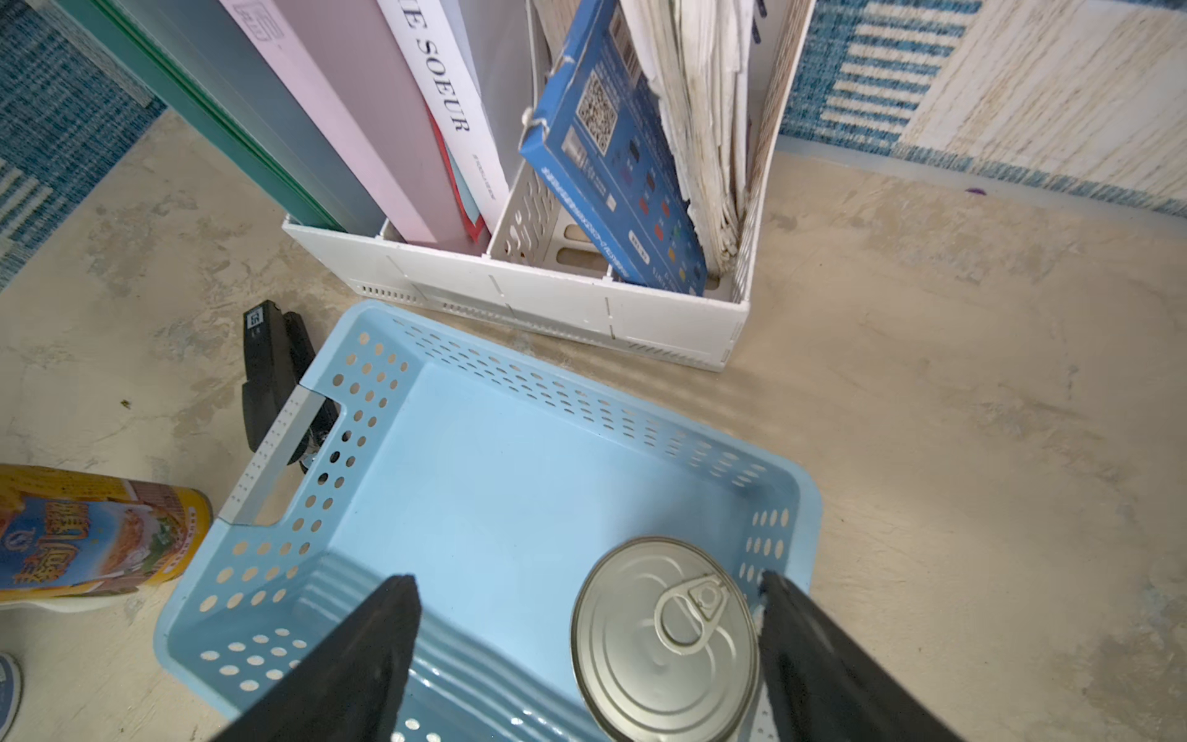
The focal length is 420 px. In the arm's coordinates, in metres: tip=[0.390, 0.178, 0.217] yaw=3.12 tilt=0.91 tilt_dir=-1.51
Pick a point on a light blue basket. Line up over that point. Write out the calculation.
Light blue basket: pixel (488, 470)
Where the gripper would land: (612, 592)
Offset right in the picture ≈ -0.097 m
Offset up in the picture ≈ 0.073 m
Picture right, in the arm's axes = (cos(yaw), sin(yaw)) = (cos(3.12), sin(3.12)) = (-1.000, 0.022)
Picture up, in the arm's axes = (-sin(yaw), cos(yaw)) = (-0.022, -1.000)
Move = offset right · picture right + offset up · picture up = -0.097 · (-1.000, 0.022) + 0.073 · (-0.022, -1.000) = (0.095, -0.075) m
New position = tip + move = (0.390, 0.178) + (0.095, -0.075) = (0.485, 0.103) m
Distance to move = √(0.095² + (-0.075)²) = 0.121 m
Lined up to begin with (within 0.02 m)? 0.121 ≥ 0.02, so no
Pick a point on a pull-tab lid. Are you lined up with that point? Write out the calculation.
Pull-tab lid: pixel (665, 642)
Where the gripper would land: (612, 592)
Offset right in the picture ≈ 0.021 m
Offset up in the picture ≈ -0.017 m
Picture right, in the arm's axes = (cos(yaw), sin(yaw)) = (cos(3.12), sin(3.12)) = (-1.000, 0.022)
Picture up, in the arm's axes = (-sin(yaw), cos(yaw)) = (-0.022, -1.000)
Move = offset right · picture right + offset up · picture up = 0.021 · (-1.000, 0.022) + (-0.017) · (-0.022, -1.000) = (-0.021, 0.017) m
New position = tip + move = (0.390, 0.178) + (-0.021, 0.017) = (0.369, 0.195) m
Distance to move = √((-0.021)² + 0.017²) = 0.027 m
Lined up (within 0.02 m)? 0.027 ≥ 0.02, so no
